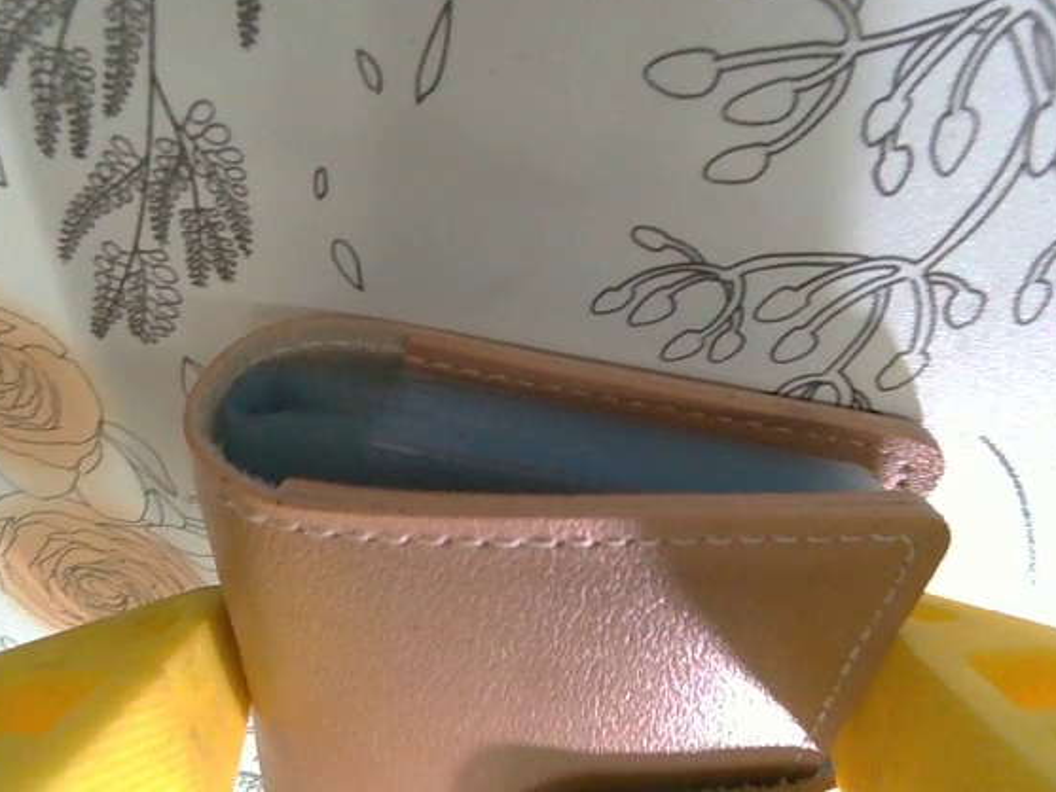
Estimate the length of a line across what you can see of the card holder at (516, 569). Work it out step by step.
Actual size ≈ 6.5 cm
Edge pixels: (215, 553), (941, 553)
Size in pixels = 941 - 215 = 726 px
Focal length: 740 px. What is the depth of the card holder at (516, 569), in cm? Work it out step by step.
Depth = focal length · actual size / size in pixels = 740 · 6.5 / 726 = 6.6 cm
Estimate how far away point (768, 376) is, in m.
0.08
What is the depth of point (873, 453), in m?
0.08
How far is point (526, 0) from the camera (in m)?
0.06
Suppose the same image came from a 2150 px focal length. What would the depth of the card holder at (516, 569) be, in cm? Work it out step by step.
Depth = focal length · actual size / size in pixels = 2150 · 6.5 / 726 = 19.2 cm
